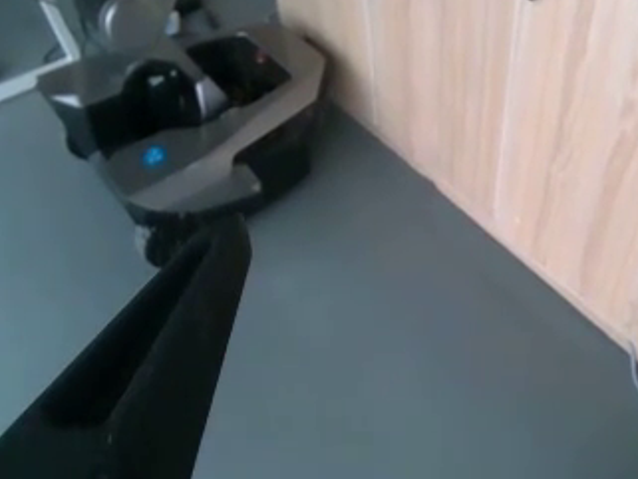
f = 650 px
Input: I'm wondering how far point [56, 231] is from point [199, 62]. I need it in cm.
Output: 45.9
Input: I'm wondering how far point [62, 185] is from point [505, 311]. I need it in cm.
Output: 99.7
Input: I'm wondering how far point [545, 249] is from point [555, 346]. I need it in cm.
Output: 18.1
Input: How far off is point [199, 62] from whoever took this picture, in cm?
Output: 146.5
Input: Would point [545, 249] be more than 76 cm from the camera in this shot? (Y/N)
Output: Y
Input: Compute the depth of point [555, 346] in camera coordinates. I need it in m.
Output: 1.137
